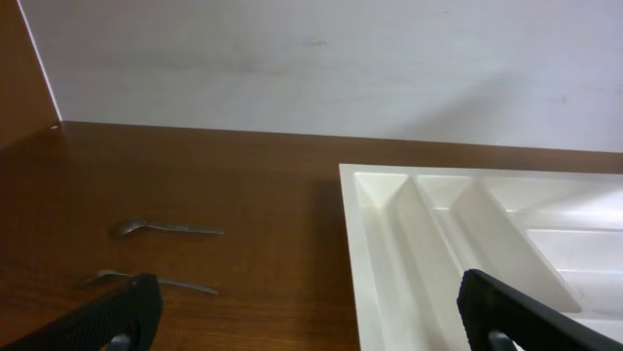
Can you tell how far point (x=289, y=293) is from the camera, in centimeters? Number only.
29.5
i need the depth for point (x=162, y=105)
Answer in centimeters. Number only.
62.1
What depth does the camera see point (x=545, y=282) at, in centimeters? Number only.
26.3
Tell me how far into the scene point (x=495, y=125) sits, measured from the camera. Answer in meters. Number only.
0.598
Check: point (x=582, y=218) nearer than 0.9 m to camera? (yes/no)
Yes
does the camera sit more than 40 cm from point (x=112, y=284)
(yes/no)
No
